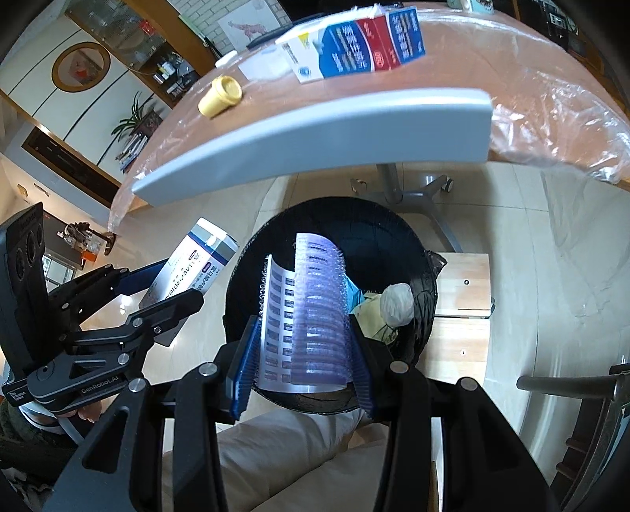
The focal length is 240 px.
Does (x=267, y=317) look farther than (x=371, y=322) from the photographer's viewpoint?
No

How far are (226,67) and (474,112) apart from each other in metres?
0.483

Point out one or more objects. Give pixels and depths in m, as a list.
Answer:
- purple blister strip (315,310): 0.110 m
- wooden board (463,295): 0.366 m

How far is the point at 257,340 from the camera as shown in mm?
101

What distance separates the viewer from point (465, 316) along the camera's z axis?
13.88 inches

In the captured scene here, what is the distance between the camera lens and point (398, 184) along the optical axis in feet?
2.336

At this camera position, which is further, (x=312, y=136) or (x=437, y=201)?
(x=437, y=201)

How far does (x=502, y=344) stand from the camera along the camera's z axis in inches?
23.59

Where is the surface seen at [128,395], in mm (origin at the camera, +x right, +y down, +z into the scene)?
(-57, 43, 55)

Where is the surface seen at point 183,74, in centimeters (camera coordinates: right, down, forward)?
(-93.1, -147.9, 127.1)

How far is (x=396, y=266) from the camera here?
0.284 metres

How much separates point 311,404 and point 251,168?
0.695ft

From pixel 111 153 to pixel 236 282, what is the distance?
5.843ft

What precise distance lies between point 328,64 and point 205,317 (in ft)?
4.376

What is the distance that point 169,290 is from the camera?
0.517ft

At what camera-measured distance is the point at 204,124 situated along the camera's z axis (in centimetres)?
21.9

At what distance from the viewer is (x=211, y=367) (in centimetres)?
7.5

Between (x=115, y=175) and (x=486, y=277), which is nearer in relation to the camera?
(x=486, y=277)
